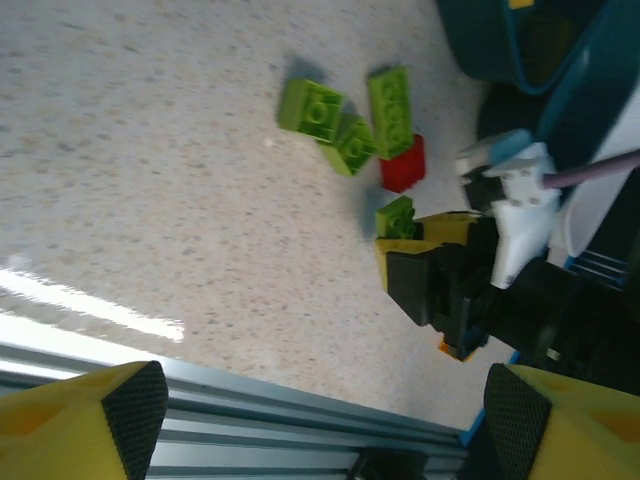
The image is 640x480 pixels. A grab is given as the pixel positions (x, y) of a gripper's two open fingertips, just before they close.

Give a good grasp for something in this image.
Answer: [[291, 156], [314, 61]]

